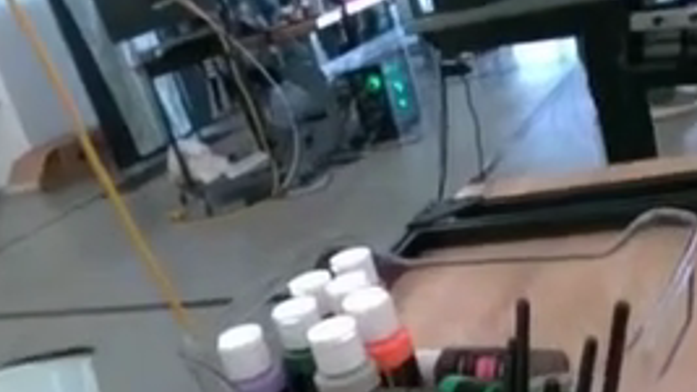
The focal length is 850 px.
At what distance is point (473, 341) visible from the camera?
60.6 centimetres

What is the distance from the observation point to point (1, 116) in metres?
5.849

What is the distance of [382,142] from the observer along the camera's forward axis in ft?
16.570

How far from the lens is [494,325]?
0.619 m

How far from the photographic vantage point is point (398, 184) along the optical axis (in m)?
4.159

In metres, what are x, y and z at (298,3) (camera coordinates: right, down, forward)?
(-0.297, -1.118, 5.089)

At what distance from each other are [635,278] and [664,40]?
199mm

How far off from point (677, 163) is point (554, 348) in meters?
0.325

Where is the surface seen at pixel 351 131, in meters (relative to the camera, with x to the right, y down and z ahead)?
(0.011, -0.370, 5.108)

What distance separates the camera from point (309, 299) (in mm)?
499

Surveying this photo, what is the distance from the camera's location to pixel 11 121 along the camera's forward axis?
585.6cm

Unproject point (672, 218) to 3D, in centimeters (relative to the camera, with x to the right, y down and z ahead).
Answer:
(26.4, 1.9, 69.8)

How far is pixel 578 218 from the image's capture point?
745 mm

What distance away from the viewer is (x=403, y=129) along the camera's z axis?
5.075 metres

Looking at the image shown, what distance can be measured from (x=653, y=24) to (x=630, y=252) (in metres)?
0.227
